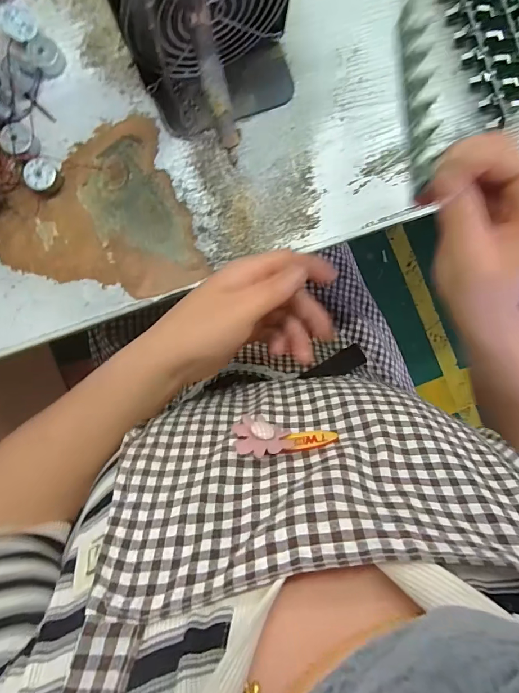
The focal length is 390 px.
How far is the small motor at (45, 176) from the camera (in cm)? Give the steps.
Edge pixels: (21, 176), (63, 176)
Actual span ≈ 3.2 cm
Apparent span = 63 - 21 = 42 px
Depth = focal length · actual span / apparent span = 390 · 3.2 / 42 = 29.7 cm
